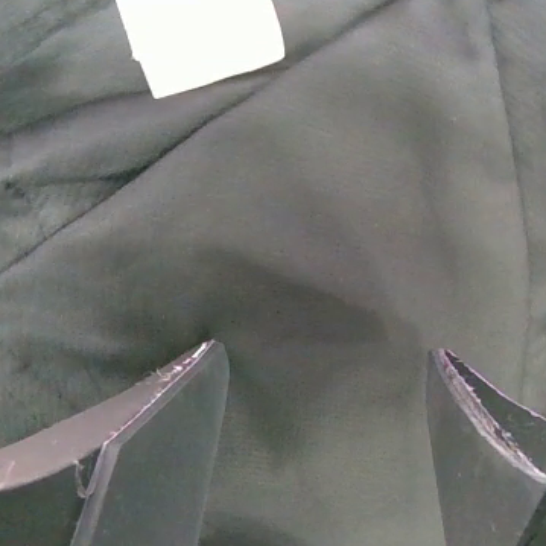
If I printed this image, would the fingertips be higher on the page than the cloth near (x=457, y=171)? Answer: no
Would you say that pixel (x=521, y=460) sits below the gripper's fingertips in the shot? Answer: yes
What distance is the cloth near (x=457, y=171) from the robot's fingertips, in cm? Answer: 6 centimeters
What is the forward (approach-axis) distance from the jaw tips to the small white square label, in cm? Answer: 4 centimeters
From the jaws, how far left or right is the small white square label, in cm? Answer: 3 centimeters to the left
